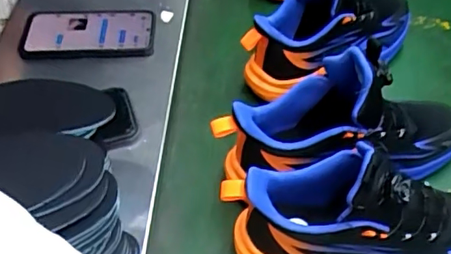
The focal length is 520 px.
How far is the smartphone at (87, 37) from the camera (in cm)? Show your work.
Opposite edges: (21, 36), (154, 34)
Physical size parallel to the image plane ~ 17.1 cm
Size in the image = sqrt((154 - 21)**2 + (36 - 34)**2) = 133 px
Depth = focal length * physical size / size in the image = 520 * 17.1 / 133 = 66.9 cm
